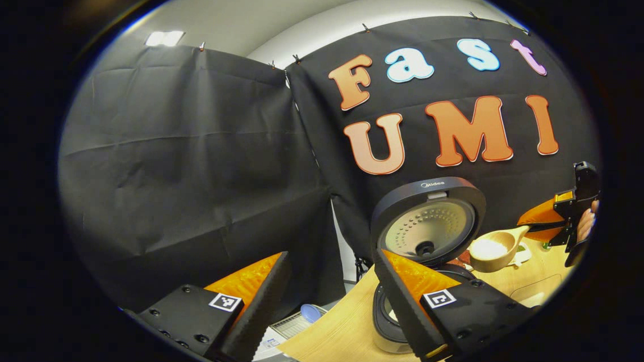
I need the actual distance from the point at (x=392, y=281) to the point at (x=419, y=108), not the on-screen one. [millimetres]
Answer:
Approx. 831 millimetres
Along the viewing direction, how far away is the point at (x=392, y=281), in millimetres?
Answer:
Approx. 96 millimetres
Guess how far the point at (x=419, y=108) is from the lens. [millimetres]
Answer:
Approx. 675 millimetres
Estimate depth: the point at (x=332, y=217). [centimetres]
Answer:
Approx. 123.7 centimetres
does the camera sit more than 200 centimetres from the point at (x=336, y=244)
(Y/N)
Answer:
N
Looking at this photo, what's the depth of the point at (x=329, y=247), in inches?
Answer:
Approx. 46.9 inches
